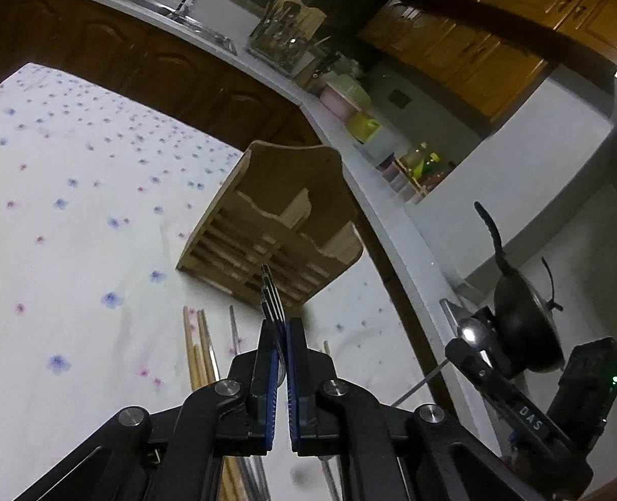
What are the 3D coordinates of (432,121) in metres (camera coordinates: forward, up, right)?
(1.387, 0.642, 0.636)

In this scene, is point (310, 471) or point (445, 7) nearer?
point (310, 471)

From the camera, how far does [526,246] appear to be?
2.705 ft

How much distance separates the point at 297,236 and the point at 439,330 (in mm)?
433

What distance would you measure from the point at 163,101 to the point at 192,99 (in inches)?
4.87

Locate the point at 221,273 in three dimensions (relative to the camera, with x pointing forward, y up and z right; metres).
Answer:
(0.314, -0.024, -0.090)

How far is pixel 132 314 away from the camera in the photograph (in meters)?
0.237

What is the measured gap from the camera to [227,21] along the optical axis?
4.190ft

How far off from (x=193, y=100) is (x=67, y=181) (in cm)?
102.4

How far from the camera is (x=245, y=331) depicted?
319 millimetres

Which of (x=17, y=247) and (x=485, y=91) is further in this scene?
(x=485, y=91)

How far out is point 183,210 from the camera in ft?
1.217

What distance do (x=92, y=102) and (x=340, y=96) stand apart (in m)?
1.430

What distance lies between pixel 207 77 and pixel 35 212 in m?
1.071

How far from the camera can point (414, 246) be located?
0.849 m

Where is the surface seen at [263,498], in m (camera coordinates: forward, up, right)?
(0.201, -0.210, -0.032)

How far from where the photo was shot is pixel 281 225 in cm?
27.8

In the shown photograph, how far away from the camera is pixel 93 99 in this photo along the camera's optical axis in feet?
1.214

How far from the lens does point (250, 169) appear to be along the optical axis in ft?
0.999

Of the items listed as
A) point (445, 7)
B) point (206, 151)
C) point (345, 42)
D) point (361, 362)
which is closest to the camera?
point (361, 362)

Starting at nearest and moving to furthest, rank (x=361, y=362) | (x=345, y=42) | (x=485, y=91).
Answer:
(x=361, y=362) → (x=485, y=91) → (x=345, y=42)

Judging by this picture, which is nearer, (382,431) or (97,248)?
(382,431)

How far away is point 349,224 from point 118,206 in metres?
0.259
